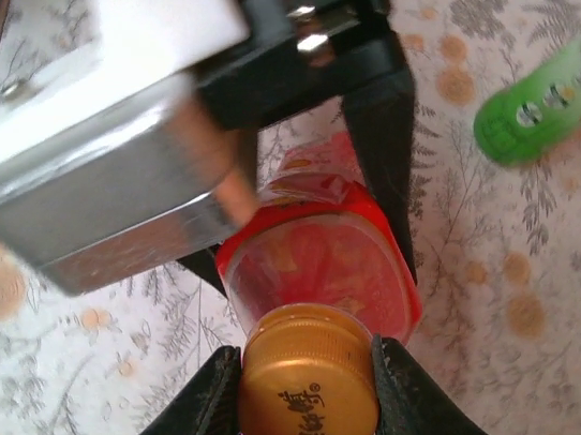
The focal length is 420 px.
Q1. In image coordinates where y increases downward, which object has the smaller y value: the red bottle seen at [321, 263] or the orange cap seen at [310, 393]?
A1. The red bottle

Q2. If the two were slid sideways, each keeping its distance from the camera, until they overlapped in the picture, which of the orange cap seen at [310, 393] or the red bottle seen at [321, 263] would be partly hidden?
A2. The red bottle

Q3. If the camera pans left, will the floral cloth seen at [508, 316] drift toward the middle of the frame?
A3. No

Q4. The floral cloth seen at [508, 316] gets reached by a sideways scan starting at the image centre if the scan goes which way, left or right?
A4. Right

Q5. If the red bottle seen at [321, 263] were perfectly sharp in this shot, would any blur on the orange cap seen at [310, 393] come from it being in front of the focus or behind the focus?
A5. In front of the focus

